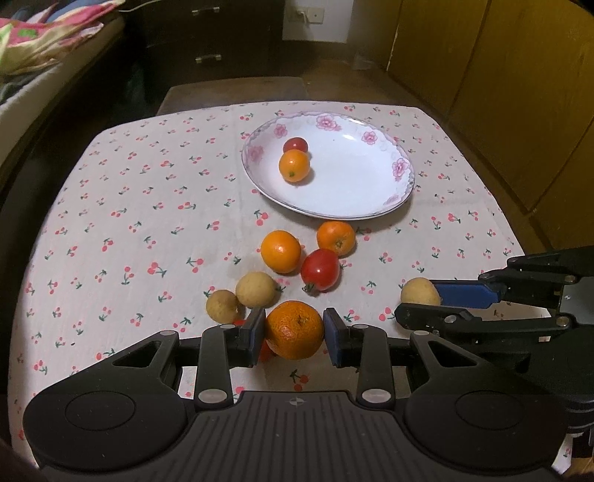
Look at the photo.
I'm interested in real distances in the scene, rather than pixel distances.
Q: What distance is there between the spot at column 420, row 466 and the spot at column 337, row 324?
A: 0.083 metres
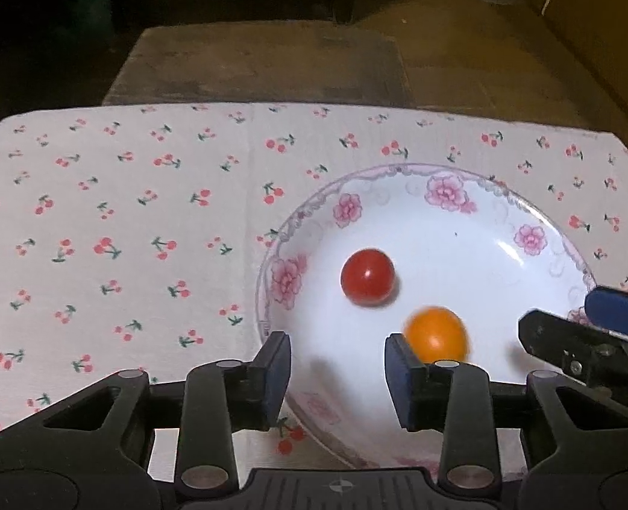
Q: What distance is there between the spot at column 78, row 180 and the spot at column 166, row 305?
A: 0.124 metres
